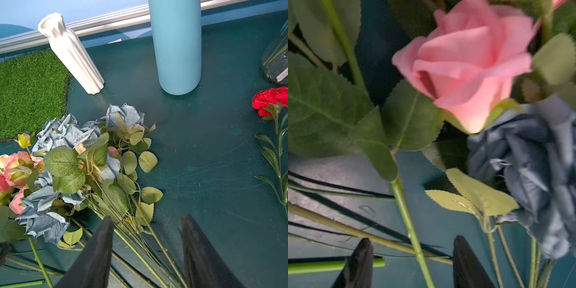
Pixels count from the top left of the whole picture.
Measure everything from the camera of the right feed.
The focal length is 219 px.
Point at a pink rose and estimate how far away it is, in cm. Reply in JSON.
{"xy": [466, 62], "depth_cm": 8.5}
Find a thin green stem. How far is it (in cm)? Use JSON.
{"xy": [407, 222], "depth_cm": 14.7}
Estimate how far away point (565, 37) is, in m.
0.10
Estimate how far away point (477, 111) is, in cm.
9.5
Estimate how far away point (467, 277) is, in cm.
7.5
